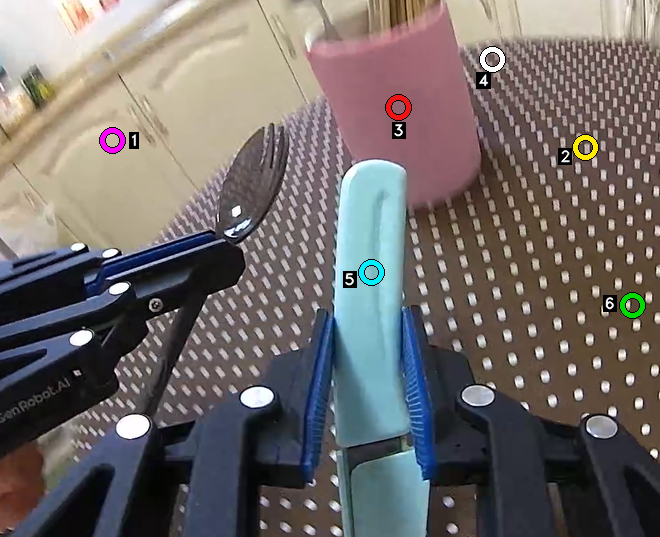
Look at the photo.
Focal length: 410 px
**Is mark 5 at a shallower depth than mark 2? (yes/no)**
Yes

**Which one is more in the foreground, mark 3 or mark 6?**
Mark 6 is closest.

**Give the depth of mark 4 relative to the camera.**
318 mm.

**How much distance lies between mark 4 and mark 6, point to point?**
It comes to 272 mm.

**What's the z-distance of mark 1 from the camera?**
I'd say 964 mm.

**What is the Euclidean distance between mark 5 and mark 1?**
They're about 1094 mm apart.

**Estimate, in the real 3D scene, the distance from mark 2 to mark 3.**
I get 129 mm.

